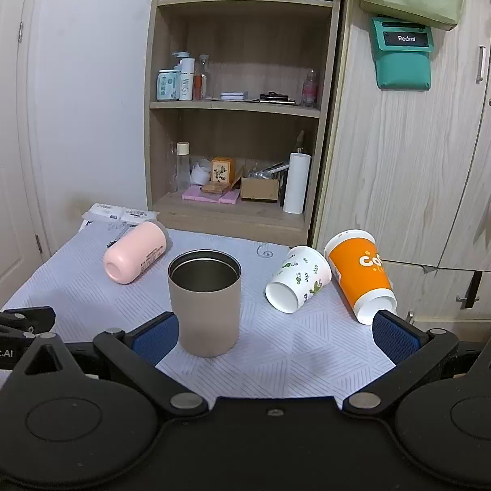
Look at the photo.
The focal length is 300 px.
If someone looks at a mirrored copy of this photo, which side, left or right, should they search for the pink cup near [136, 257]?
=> right
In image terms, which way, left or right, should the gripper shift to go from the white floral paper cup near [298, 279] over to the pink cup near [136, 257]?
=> left
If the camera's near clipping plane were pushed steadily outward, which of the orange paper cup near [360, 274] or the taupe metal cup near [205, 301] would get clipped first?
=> the taupe metal cup
